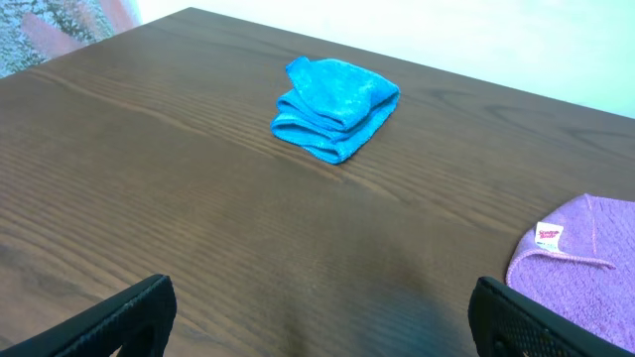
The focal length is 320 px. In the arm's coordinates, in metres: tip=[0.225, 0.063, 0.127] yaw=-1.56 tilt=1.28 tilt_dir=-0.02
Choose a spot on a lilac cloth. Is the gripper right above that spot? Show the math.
Lilac cloth: pixel (578, 281)
Going straight down, the gripper lands: below the image
Error right in the image: about 0.240 m
Error up in the image: about 0.094 m
Image right, in the arm's axes = (cos(yaw), sin(yaw)) = (cos(-1.56), sin(-1.56)) = (0.011, -1.000)
Image up, in the arm's axes = (-sin(yaw), cos(yaw)) = (1.000, 0.011)
Move = error right * image right + error up * image up = 0.240 * (0.011, -1.000) + 0.094 * (1.000, 0.011) = (0.097, -0.239) m
Goal = tip + move = (0.225, 0.063) + (0.097, -0.239) = (0.322, -0.176) m
Distance to move = sqrt(0.097^2 + (-0.239)^2) = 0.258 m
Lined up (within 0.02 m)? 0.258 >= 0.02, so no
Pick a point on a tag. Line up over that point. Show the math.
Tag: pixel (548, 231)
Going straight down, the gripper lands: below the image
Error right in the image: about 0.231 m
Error up in the image: about 0.140 m
Image right, in the arm's axes = (cos(yaw), sin(yaw)) = (cos(-1.56), sin(-1.56)) = (0.011, -1.000)
Image up, in the arm's axes = (-sin(yaw), cos(yaw)) = (1.000, 0.011)
Move = error right * image right + error up * image up = 0.231 * (0.011, -1.000) + 0.140 * (1.000, 0.011) = (0.143, -0.229) m
Goal = tip + move = (0.225, 0.063) + (0.143, -0.229) = (0.368, -0.166) m
Distance to move = sqrt(0.143^2 + (-0.229)^2) = 0.270 m
Lined up before moving (within 0.02 m)? 0.270 >= 0.02, so no
